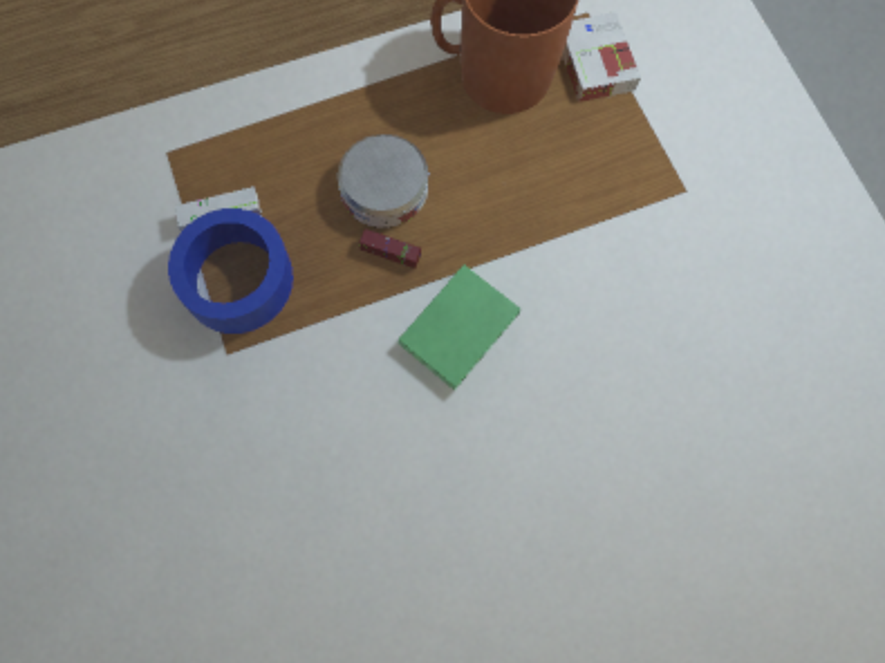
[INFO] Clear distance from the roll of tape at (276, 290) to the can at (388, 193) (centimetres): 7.0
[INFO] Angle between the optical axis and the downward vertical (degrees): 16
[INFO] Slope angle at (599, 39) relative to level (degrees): 0
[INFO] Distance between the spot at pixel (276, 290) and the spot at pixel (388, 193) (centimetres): 13.7
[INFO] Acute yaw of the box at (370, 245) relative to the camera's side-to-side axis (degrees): 20
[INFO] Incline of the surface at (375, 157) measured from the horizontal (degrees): 0
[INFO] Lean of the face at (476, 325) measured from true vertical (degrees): 90
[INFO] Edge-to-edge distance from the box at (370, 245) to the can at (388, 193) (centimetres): 1.0
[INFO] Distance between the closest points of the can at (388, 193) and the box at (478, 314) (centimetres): 6.9
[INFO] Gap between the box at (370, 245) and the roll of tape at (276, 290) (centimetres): 6.6
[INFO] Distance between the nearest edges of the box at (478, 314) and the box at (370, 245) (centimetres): 3.4
